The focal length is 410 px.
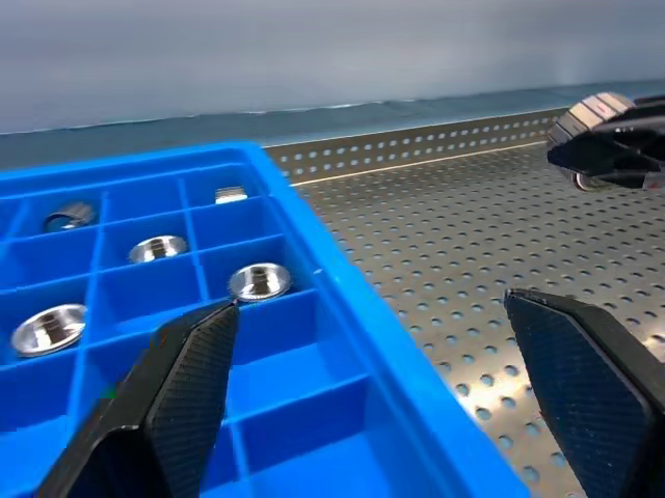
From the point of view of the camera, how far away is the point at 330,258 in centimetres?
19.1

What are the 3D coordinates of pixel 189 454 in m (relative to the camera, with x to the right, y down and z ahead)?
(-0.024, 0.035, 0.069)

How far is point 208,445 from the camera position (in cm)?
7.9

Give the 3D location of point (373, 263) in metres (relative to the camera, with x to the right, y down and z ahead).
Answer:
(0.035, 0.010, 0.359)

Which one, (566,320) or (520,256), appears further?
(520,256)

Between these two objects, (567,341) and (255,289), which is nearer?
(567,341)

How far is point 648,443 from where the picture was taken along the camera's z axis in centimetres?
6.1

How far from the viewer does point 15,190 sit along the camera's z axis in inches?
9.32

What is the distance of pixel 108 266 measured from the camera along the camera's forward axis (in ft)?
0.729

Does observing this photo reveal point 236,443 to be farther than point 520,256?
No

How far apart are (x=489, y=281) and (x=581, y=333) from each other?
282 millimetres

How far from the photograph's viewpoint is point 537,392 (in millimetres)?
93

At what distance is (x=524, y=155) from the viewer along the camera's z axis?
563 millimetres

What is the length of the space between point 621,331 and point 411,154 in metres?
0.466

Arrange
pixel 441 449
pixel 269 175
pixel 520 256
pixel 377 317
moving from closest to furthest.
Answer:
pixel 441 449, pixel 377 317, pixel 269 175, pixel 520 256

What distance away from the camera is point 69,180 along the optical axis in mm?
247

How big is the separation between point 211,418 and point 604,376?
0.232ft

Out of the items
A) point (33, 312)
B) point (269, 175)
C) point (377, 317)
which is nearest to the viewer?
point (377, 317)

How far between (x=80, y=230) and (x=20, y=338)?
64 mm

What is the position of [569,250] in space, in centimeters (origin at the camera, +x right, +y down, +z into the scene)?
(22.4, -0.1, 38.5)

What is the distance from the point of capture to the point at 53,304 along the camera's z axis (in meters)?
0.202

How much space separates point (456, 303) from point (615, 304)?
0.128 meters

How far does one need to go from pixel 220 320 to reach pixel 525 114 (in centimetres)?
58.8
